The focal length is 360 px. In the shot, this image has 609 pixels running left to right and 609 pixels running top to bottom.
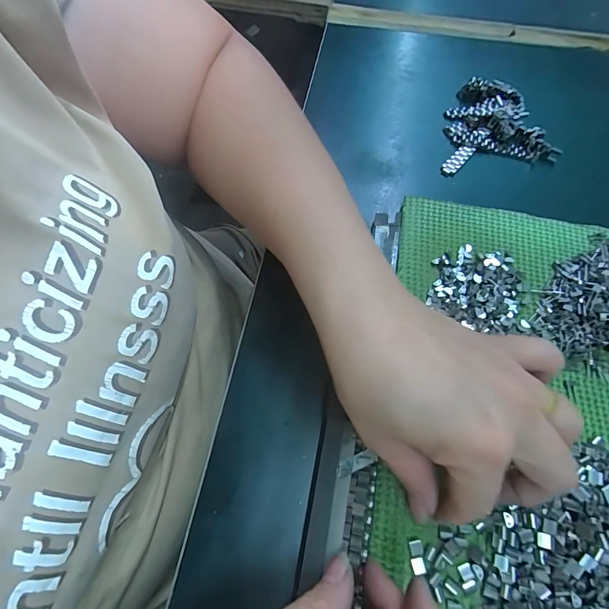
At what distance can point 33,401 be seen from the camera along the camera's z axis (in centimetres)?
12.9

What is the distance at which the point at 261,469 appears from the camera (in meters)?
0.208

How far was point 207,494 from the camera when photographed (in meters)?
0.202

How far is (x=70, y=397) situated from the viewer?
13.6 centimetres

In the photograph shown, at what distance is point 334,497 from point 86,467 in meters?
0.116

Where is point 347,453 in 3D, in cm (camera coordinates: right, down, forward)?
(2.3, 8.1, 19.5)

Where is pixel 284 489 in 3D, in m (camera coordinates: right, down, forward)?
(-0.011, 0.104, 0.202)

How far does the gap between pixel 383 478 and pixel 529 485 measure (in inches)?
2.72

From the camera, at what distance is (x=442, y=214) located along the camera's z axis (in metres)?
0.276

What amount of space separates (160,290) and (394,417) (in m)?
0.113

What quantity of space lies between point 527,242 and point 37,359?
303mm

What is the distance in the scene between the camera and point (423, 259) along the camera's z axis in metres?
0.260

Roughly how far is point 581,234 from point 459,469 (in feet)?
0.752

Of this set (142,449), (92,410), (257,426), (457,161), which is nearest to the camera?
(92,410)

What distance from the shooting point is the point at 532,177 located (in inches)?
12.56

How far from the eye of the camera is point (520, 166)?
0.318 metres

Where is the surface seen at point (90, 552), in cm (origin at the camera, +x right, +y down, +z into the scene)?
(-8.8, 10.2, 14.8)

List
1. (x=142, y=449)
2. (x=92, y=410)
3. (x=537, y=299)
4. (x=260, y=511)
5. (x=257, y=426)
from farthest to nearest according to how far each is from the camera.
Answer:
(x=537, y=299) > (x=257, y=426) > (x=260, y=511) > (x=142, y=449) > (x=92, y=410)

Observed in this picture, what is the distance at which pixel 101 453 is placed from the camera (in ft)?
0.476

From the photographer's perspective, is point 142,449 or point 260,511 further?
point 260,511

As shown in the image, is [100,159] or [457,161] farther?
[457,161]

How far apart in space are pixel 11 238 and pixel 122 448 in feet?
0.304

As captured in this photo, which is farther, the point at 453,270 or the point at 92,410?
the point at 453,270
